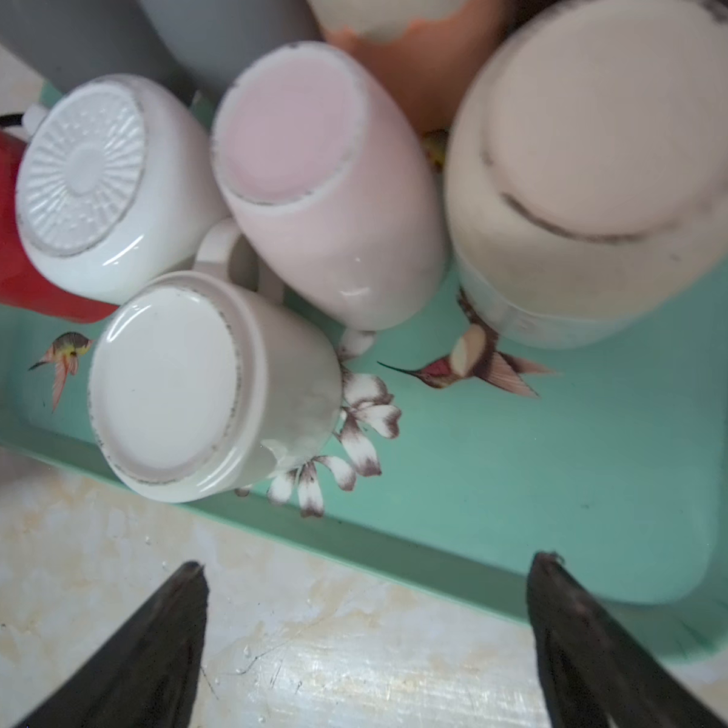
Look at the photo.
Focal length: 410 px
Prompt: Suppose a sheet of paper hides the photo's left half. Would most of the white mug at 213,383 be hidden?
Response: Yes

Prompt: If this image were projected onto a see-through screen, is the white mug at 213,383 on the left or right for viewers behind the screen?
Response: Right

